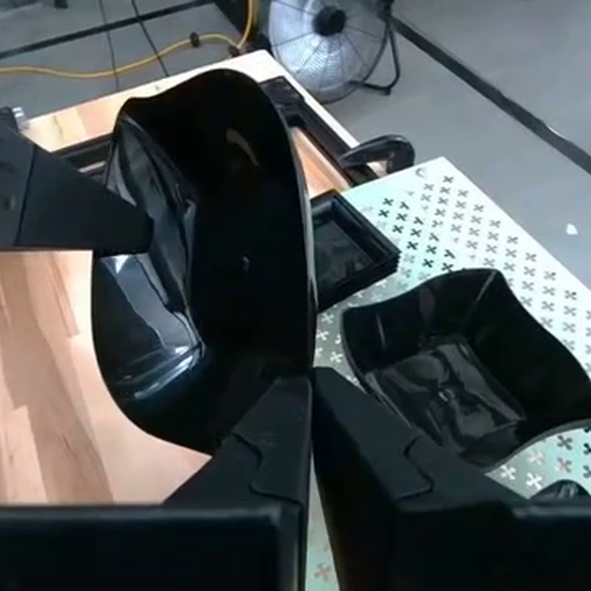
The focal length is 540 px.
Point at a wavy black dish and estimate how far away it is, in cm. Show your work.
Position in the image: (453, 353)
Edge pixels: (430, 279), (508, 456)
Size in the image = √((508 - 430)² + (456 - 279)²) = 193 px
Actual size ≈ 8.8 cm
Distance from the camera = focal length · actual size / size in the image = 540 · 8.8 / 193 = 24.6 cm
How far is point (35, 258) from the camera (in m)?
0.520
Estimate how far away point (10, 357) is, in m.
0.450
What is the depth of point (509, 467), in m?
0.233
